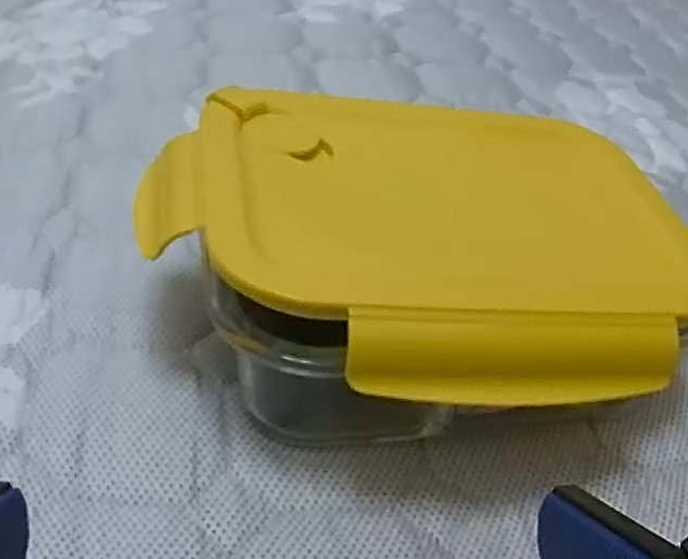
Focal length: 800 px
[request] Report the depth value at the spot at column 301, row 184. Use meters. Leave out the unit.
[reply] 0.285
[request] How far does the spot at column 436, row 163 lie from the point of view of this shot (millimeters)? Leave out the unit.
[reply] 316
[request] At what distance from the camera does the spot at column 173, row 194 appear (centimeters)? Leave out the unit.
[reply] 27.5
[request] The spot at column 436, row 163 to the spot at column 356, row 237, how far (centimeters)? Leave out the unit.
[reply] 7.0
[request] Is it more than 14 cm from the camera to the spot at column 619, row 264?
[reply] Yes
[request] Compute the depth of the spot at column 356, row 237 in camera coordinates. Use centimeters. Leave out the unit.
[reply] 26.4
